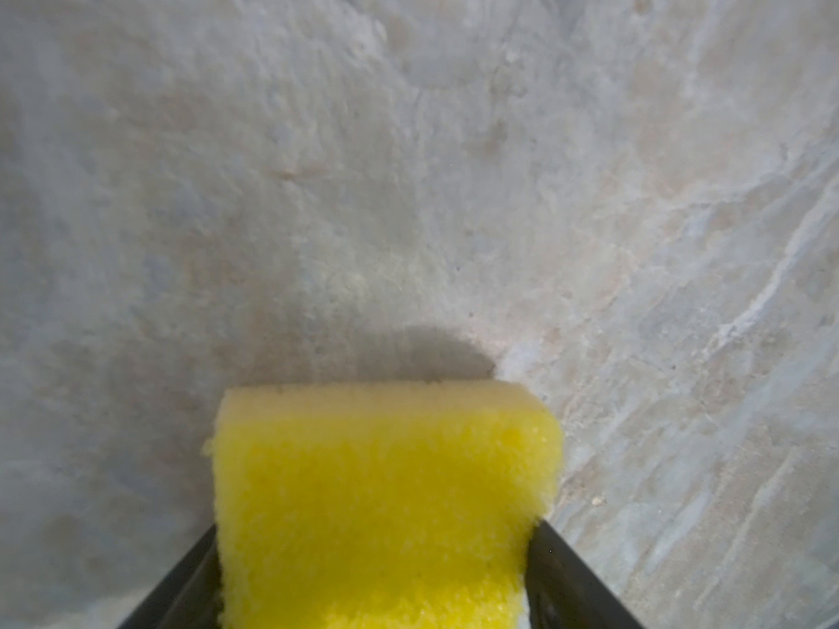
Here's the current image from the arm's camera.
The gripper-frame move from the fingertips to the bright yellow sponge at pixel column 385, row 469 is 2 mm right, 29 mm up and 6 mm back.
